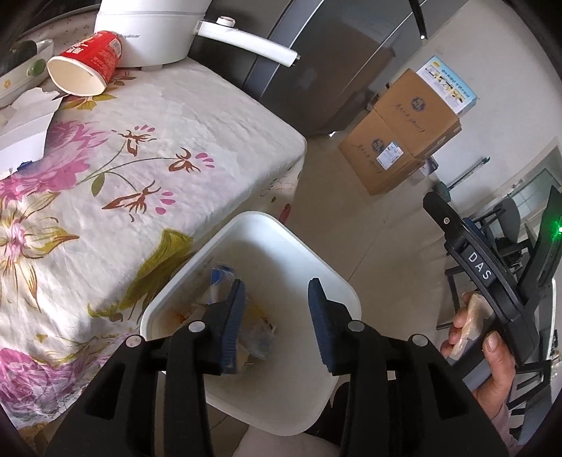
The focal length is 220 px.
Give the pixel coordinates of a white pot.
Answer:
(151, 31)

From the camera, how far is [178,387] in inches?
1.80

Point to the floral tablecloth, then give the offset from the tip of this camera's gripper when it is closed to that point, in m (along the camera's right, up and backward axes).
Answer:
(158, 140), offset (-0.129, 0.136, -0.066)

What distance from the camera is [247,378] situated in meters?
0.355

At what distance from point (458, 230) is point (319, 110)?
740 millimetres

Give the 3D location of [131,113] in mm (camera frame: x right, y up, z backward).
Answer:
(-182, 149, -196)

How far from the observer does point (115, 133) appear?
0.566 feet

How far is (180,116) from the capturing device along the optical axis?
228 mm

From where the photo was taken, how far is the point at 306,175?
80.0cm

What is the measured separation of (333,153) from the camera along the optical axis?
100.2 cm

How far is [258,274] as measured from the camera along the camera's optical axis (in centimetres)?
37.2

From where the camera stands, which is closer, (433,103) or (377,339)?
(377,339)

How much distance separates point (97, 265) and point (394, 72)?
1.270 metres

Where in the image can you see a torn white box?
[25, 129]

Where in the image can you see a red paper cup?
(87, 66)

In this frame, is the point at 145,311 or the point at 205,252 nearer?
the point at 145,311

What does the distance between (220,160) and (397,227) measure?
105.0cm

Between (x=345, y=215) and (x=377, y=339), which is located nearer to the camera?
(x=377, y=339)

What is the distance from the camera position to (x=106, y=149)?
6.32 inches

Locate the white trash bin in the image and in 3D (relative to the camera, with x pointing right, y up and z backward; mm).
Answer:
(316, 260), at (53, -37, -284)

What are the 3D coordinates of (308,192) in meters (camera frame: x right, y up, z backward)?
(0.116, 0.145, -0.763)
